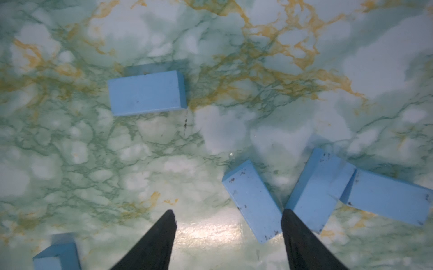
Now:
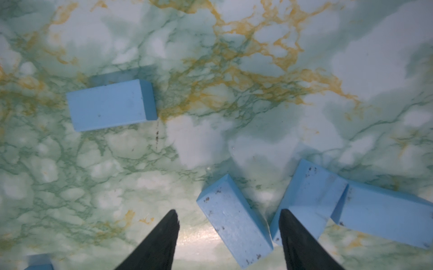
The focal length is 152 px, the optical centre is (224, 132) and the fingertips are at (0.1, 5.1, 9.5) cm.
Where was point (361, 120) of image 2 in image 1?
[367, 116]
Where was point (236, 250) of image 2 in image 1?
[256, 227]
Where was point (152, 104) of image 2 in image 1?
[183, 94]
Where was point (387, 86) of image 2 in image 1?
[389, 87]
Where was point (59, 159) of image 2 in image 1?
[90, 142]
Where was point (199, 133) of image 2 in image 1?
[225, 122]
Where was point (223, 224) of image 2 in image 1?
[245, 202]
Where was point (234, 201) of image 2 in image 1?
[257, 182]
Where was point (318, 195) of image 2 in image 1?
[330, 178]
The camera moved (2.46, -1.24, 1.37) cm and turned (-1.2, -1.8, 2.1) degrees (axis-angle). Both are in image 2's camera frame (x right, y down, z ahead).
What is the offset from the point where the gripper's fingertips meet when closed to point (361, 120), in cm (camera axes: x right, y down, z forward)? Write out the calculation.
In image 1: (367, 116)
Lens distortion: small
With the camera's turn undone = (367, 116) rotated by (1.2, 1.8, -2.1) degrees = (376, 107)
Shift in x = 376 − 361 = 15 px
Pixels from centre = 376 − 224 = 152 px
Depth = (focal length × move right − pixels from centre × move ahead) / shift = (152 × 2.46 − 152 × 1.37) / 15 = (373.92 − 208.24) / 15 = 165.68 / 15 = 11.0 cm
Right of the camera = (x − centre x) × depth / focal length = (361 − 224) × 11.0 / 152 = 9.9 cm
Down from the camera = (y − centre y) × depth / focal length = (120 − 132) × 11.0 / 152 = -0.9 cm
Offset = (right, down, depth) − fingertips = (9.9, -0.9, 11.0) − (0.1, 5.1, 9.5) = (9.8, -6.0, 1.5) cm
Between the fingers? no
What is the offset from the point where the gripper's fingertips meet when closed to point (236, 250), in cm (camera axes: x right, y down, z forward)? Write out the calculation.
In image 1: (256, 227)
Lens distortion: small
With the camera's turn undone = (256, 227) rotated by (1.2, 1.8, -2.1) degrees = (264, 222)
Shift in x = 264 − 236 = 28 px
Pixels from centre = 264 − 224 = 40 px
Depth = (focal length × move right − pixels from centre × move ahead) / shift = (152 × 2.46 − 40 × 1.37) / 28 = (373.92 − 54.8) / 28 = 319.12 / 28 = 11.4 cm
Right of the camera ≈ 0.9 cm
Down from the camera ≈ 8.4 cm
Offset = (right, down, depth) − fingertips = (0.9, 8.4, 11.4) − (0.1, 5.1, 9.5) = (0.8, 3.3, 1.9) cm
Between the fingers? no
